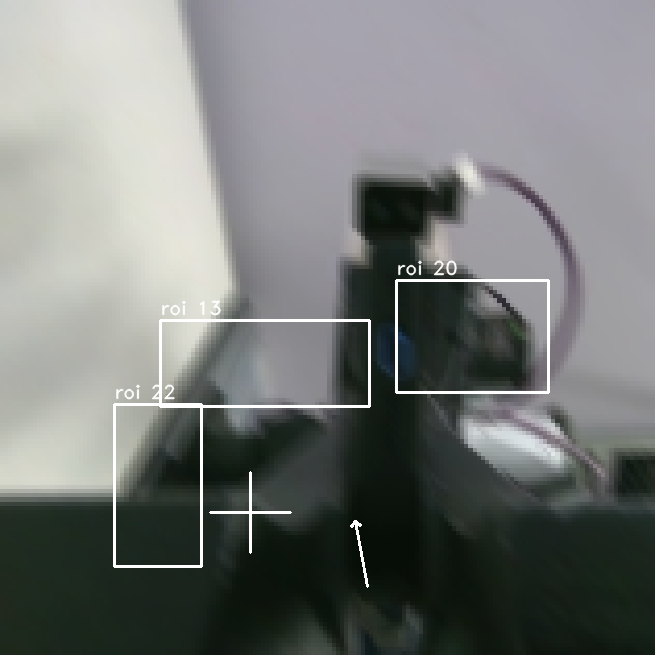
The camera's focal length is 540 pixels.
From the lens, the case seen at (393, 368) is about 10.4 centimetres away.
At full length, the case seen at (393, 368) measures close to 7.4 centimetres.
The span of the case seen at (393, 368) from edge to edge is 1.3 centimetres.
